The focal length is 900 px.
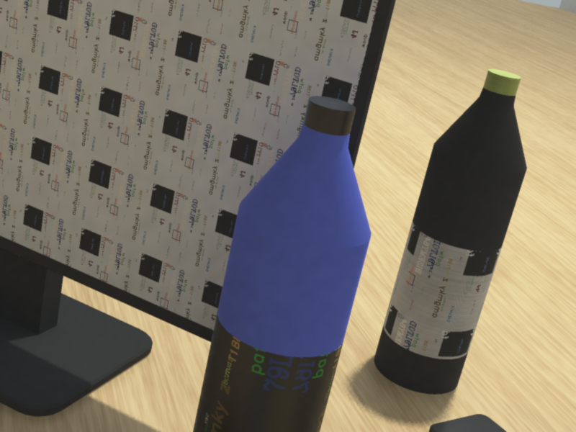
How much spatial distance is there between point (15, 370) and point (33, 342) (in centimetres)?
4.9

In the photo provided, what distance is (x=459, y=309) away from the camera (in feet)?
2.775

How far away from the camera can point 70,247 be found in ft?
2.478

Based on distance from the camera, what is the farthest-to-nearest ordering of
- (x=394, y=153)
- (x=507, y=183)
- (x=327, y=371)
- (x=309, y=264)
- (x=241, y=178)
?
(x=394, y=153), (x=507, y=183), (x=241, y=178), (x=327, y=371), (x=309, y=264)

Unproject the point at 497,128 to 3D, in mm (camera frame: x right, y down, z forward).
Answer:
(186, -78, 800)

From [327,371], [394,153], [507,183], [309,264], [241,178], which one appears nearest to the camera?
[309,264]

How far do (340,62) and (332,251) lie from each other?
140 millimetres

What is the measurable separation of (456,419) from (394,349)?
0.091m

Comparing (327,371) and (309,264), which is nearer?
(309,264)

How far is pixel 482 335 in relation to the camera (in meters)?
1.026

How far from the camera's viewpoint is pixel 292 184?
1.813 feet

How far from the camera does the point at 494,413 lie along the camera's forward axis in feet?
2.851

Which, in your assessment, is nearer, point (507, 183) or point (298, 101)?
point (298, 101)

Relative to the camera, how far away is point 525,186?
1.646m

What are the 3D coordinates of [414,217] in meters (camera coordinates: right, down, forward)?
(0.121, 0.001, 0.860)

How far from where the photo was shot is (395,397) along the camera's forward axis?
0.859 metres

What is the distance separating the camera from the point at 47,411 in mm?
715

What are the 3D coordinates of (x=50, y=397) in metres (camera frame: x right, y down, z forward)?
(-0.191, 0.146, 0.727)

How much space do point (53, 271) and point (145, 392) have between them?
0.428ft

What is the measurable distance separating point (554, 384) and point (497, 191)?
265 mm

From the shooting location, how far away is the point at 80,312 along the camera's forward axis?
863 mm

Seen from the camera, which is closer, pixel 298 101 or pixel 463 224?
pixel 298 101

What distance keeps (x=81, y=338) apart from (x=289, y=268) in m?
0.337
